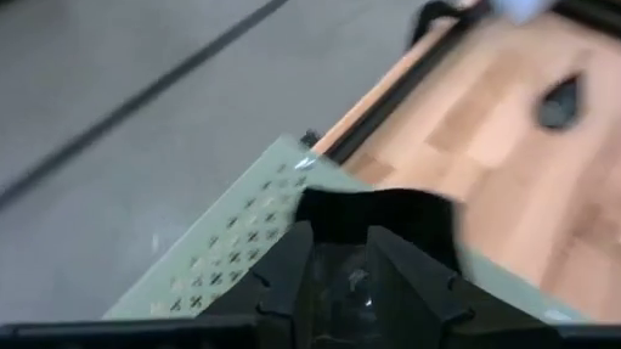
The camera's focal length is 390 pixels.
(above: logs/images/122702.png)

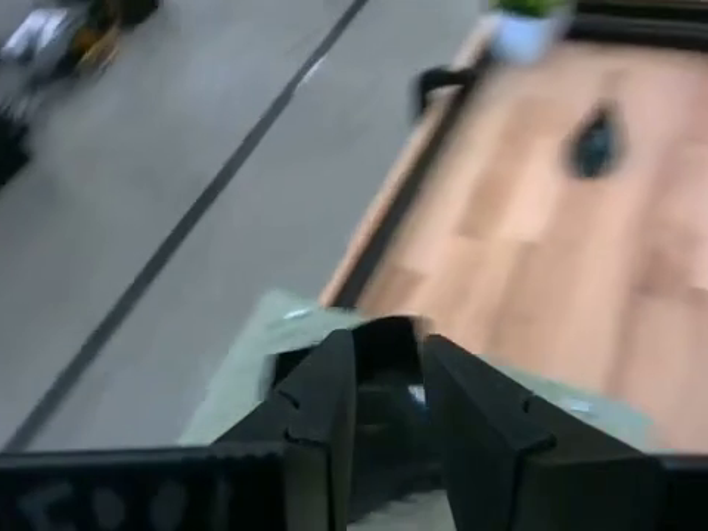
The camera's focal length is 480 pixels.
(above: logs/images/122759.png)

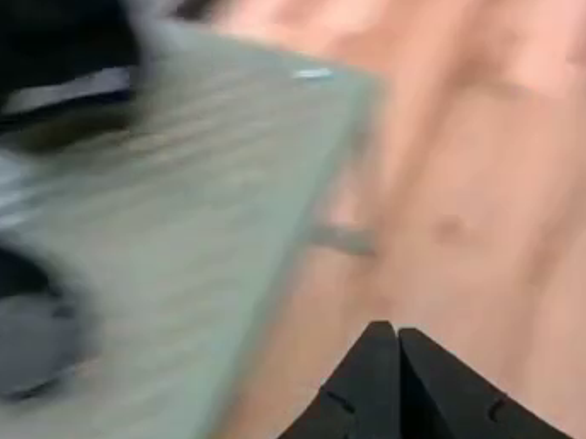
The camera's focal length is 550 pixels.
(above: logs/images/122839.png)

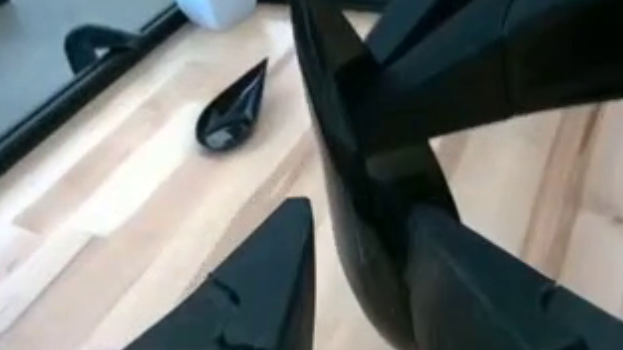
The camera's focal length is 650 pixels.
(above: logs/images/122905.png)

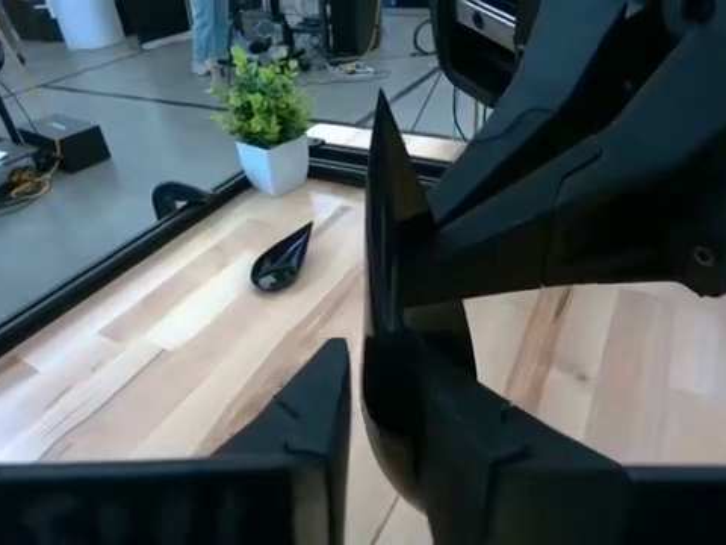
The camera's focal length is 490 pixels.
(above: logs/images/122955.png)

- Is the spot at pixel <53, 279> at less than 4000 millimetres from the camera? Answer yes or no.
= yes
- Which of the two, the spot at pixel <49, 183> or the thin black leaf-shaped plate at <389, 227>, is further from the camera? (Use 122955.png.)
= spot at pixel <49, 183>
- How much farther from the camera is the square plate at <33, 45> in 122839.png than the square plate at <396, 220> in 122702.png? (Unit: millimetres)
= 40
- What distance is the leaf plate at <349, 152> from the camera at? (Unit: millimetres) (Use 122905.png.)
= 125
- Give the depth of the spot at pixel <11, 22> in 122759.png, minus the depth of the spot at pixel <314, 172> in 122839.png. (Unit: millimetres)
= 2547
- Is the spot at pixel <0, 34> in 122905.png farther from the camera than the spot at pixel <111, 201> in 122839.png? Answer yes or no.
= yes
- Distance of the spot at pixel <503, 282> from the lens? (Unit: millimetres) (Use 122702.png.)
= 221
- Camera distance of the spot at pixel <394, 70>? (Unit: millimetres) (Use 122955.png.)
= 3991
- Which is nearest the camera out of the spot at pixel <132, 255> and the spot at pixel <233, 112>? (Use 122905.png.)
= spot at pixel <132, 255>
